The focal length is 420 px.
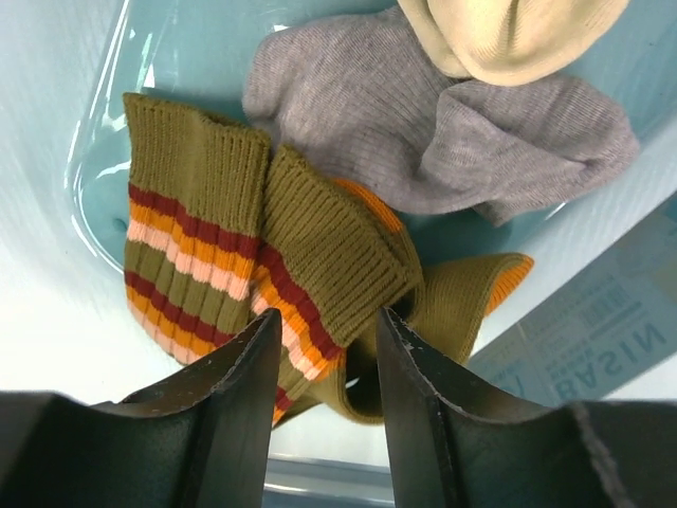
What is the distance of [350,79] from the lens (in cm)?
13.9

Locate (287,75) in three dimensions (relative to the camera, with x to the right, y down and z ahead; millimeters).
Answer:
(-18, -63, 143)

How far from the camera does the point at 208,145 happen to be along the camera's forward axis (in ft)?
0.503

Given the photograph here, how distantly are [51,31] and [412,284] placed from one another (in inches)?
6.84

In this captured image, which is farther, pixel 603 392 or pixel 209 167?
pixel 209 167

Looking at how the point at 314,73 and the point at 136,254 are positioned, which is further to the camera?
the point at 136,254

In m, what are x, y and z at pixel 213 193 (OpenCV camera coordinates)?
(-0.049, -0.025, 0.163)

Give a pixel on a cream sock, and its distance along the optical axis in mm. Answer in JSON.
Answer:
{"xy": [508, 37], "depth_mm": 119}

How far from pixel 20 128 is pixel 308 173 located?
145 mm

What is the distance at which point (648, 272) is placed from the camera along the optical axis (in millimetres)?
139

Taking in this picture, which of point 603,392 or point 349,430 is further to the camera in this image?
point 349,430

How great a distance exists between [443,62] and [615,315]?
0.339 feet

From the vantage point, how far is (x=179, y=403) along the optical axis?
0.209 feet

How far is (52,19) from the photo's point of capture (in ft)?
0.530

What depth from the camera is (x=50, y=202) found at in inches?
8.25

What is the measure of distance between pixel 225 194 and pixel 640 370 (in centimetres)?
15.2

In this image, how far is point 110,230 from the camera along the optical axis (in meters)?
0.213

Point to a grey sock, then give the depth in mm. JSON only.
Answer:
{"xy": [444, 127], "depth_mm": 128}

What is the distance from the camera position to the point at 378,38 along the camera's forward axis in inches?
5.17
